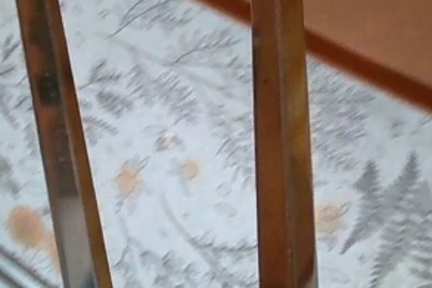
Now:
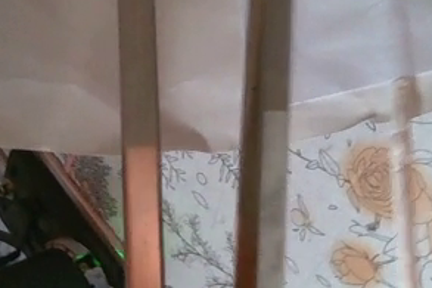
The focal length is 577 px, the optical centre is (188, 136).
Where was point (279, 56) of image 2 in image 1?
moved
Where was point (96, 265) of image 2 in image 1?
out of view
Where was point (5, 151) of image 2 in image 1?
out of view
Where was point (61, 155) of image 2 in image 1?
out of view
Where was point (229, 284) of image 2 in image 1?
out of view
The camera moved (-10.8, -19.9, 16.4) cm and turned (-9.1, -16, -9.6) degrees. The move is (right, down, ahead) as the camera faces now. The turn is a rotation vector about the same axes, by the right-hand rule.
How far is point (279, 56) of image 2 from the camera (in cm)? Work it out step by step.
Match in image 1: it moved, so can't triangulate
Estimated depth ~ 8.1 cm
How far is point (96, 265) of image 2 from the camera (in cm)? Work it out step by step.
Match in image 1: out of view, so can't triangulate
Estimated depth ~ 33.9 cm
